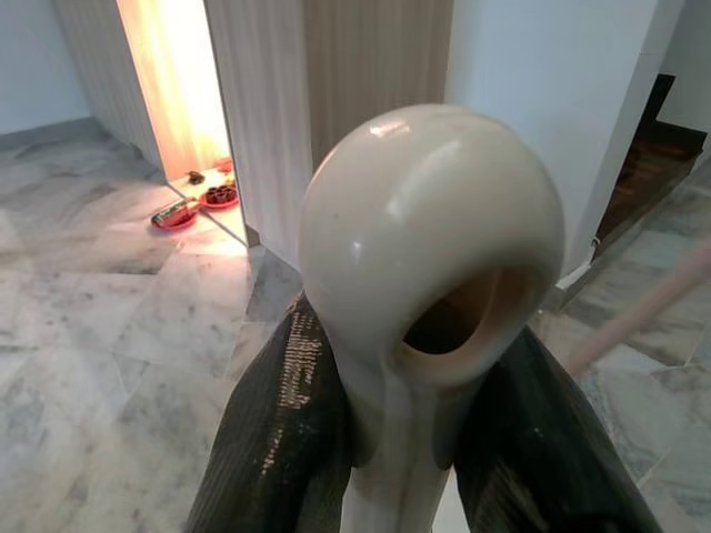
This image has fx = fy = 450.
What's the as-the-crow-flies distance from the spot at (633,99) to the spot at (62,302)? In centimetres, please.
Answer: around 155.4 cm
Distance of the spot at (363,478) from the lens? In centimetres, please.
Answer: around 8.1 cm
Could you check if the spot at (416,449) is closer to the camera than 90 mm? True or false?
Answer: true
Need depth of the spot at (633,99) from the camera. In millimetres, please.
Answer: around 979 mm
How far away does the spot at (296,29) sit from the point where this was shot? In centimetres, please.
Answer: around 88.9 cm
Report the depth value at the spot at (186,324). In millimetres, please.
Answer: around 1216 mm
